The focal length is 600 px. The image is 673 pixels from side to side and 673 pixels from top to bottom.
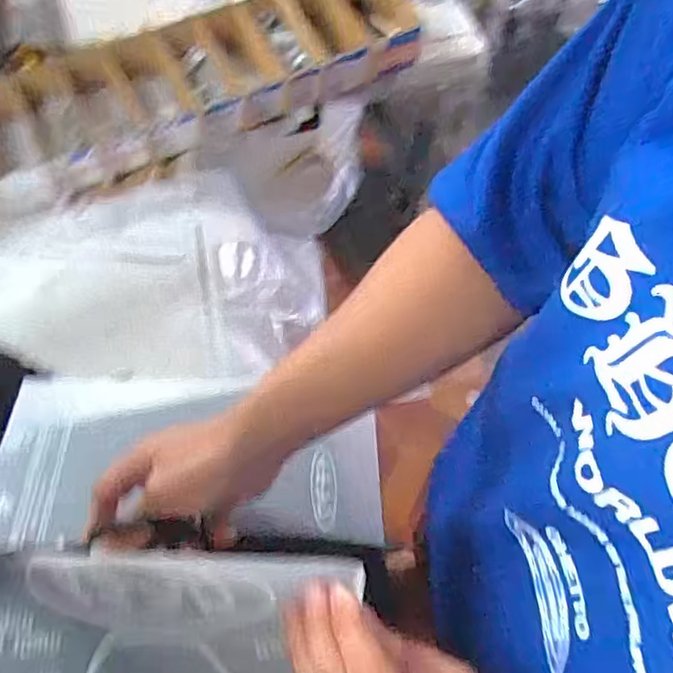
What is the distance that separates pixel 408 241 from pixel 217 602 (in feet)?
0.823

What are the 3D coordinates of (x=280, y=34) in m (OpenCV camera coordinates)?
(-0.083, -0.443, 0.861)

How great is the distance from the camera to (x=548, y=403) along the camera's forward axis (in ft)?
0.983

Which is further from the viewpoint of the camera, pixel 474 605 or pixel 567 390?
pixel 474 605

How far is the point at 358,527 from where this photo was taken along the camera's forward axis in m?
0.463

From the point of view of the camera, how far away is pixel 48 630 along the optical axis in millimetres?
404

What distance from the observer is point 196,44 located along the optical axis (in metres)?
0.840

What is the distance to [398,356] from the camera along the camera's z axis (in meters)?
0.403

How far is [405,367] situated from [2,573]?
31.7cm

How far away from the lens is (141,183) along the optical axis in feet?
2.621

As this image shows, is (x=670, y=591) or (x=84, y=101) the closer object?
(x=670, y=591)

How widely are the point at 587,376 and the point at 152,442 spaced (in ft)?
0.863

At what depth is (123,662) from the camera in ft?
1.282

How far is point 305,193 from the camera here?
1481 mm

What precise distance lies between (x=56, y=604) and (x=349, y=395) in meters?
0.247

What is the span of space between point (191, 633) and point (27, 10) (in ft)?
3.440

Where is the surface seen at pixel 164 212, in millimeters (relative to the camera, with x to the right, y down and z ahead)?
(-235, -170, 798)

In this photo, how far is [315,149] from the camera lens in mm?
1385

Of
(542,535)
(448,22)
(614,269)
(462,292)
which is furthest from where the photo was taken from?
(448,22)

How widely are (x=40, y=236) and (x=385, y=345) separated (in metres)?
0.540

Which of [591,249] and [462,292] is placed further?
[462,292]

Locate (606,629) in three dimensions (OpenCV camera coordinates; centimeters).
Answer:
(11.8, 12.9, 28.6)

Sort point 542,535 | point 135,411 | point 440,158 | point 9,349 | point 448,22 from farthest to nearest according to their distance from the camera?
point 440,158 > point 448,22 > point 9,349 > point 135,411 > point 542,535
